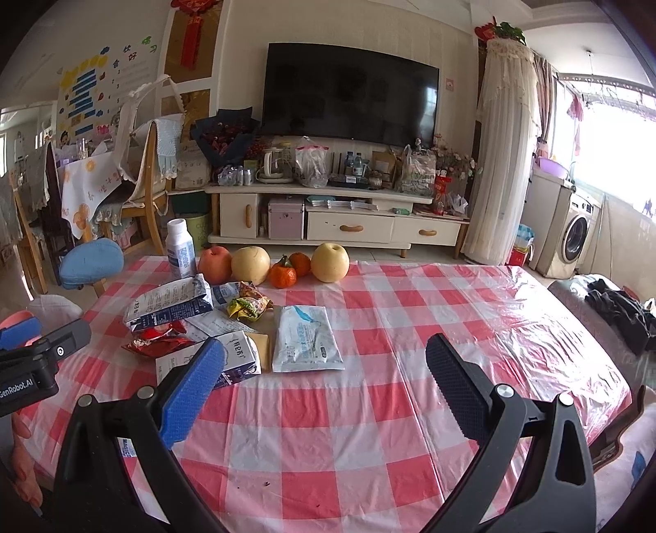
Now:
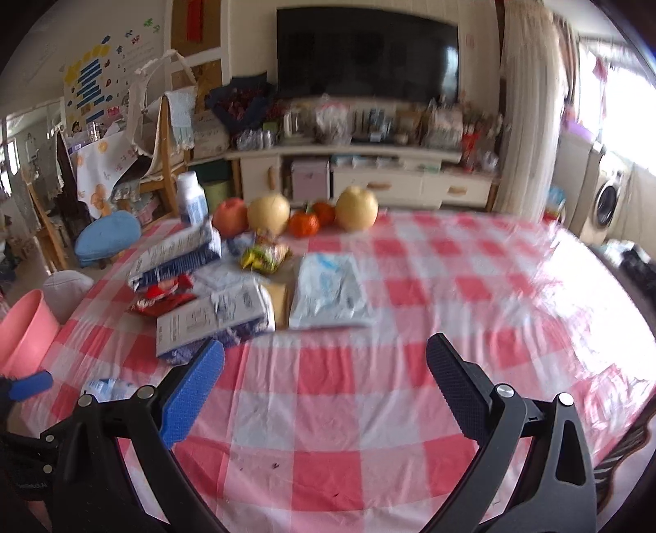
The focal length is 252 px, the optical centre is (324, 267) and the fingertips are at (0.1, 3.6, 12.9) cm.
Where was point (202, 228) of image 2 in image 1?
[195, 279]
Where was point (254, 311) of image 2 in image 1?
[245, 360]
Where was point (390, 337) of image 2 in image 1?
[357, 380]
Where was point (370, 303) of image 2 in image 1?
[340, 351]
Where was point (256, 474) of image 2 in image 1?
[252, 491]
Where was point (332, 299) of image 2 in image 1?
[308, 347]
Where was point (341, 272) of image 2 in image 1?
[316, 323]
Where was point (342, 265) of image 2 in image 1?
[317, 316]
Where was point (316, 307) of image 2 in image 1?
[295, 354]
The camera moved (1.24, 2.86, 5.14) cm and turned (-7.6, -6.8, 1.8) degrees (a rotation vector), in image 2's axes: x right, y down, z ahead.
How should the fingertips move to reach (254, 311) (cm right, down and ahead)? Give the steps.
Same point in image 1: (245, 360)
Lens distortion: too large to triangulate
Estimated depth ≈ 23.7 cm
Right of the camera ≈ -6.8 cm
Down from the camera ≈ 4.3 cm
Offset = (right, down, depth) − fingertips = (-6.8, 4.3, 23.7) − (0.1, 3.6, 12.9) = (-6.9, 0.7, 10.8) cm
Between the fingers? no
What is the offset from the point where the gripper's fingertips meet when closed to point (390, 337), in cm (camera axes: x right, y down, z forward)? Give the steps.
Same point in image 1: (357, 380)
Lens distortion: small
Without the rotation = (357, 380) rotated by (7.6, 6.8, -1.8) degrees = (389, 342)
Disparity in y = 342 − 337 = 5 px, too small to triangulate
Estimated depth ≈ 26.8 cm
Right of the camera ≈ 7.4 cm
Down from the camera ≈ 7.8 cm
Offset = (right, down, depth) − fingertips = (7.4, 7.8, 26.8) − (0.1, 3.6, 12.9) = (7.3, 4.2, 13.9) cm
Between the fingers? no
